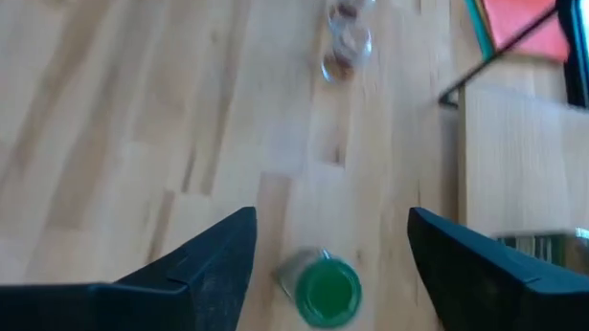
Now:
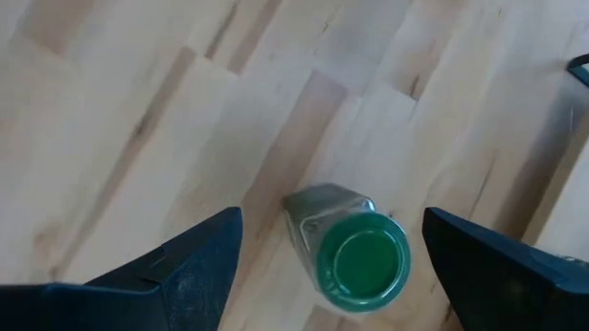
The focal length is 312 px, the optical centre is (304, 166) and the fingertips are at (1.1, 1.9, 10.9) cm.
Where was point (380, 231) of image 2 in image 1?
[332, 268]
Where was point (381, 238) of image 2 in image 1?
[336, 274]
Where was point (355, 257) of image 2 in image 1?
[321, 292]
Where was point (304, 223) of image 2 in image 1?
[286, 282]
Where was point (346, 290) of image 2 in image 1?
[321, 316]
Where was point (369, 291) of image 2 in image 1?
[337, 312]
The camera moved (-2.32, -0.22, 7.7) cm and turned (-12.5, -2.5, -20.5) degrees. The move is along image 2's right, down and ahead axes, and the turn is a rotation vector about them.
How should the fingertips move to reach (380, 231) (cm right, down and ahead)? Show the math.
In image 1: (332, 268)
Lens distortion: small
Corrected for the turn = (332, 268) rotated by (12.5, 2.5, 20.5) degrees = (320, 204)
Shift in x = 320 - 380 = -60 px
Pixels from centre = 320 - 304 = 16 px
Depth = (focal length * move right - pixels from centre * move ahead) / shift = (312 * (-2.32) - 16 * 7.7) / (-60) = (-723.84 - 123.2) / (-60) = -847.04 / (-60) = 14.1 cm
Right of the camera = (x - centre x) * depth / focal length = (380 - 304) * 14.1 / 312 = 3.4 cm
Down from the camera = (y - centre y) * depth / focal length = (231 - 166) * 14.1 / 312 = 2.9 cm
Offset = (right, down, depth) - fingertips = (3.4, 2.9, 14.1) - (1.1, 1.9, 10.9) = (2.3, 1.0, 3.2) cm
Would closing now pinch that exact spot? no
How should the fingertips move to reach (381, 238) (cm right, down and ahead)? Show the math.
In image 1: (336, 274)
Lens distortion: small
Corrected for the turn = (336, 274) rotated by (12.5, 2.5, 20.5) degrees = (321, 210)
Shift in x = 321 - 381 = -60 px
Pixels from centre = 321 - 304 = 17 px
Depth = (focal length * move right - pixels from centre * move ahead) / shift = (312 * (-2.32) - 17 * 7.7) / (-60) = (-723.84 - 130.9) / (-60) = -854.74 / (-60) = 14.2 cm
Right of the camera = (x - centre x) * depth / focal length = (381 - 304) * 14.2 / 312 = 3.5 cm
Down from the camera = (y - centre y) * depth / focal length = (238 - 166) * 14.2 / 312 = 3.3 cm
Offset = (right, down, depth) - fingertips = (3.5, 3.3, 14.2) - (1.1, 1.9, 10.9) = (2.4, 1.4, 3.3) cm
Would closing now pinch that exact spot? no
